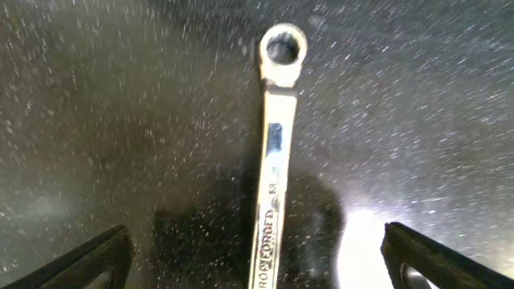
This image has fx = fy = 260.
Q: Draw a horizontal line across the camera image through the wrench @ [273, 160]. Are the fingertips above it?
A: No
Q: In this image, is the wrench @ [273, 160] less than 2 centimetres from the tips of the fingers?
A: No
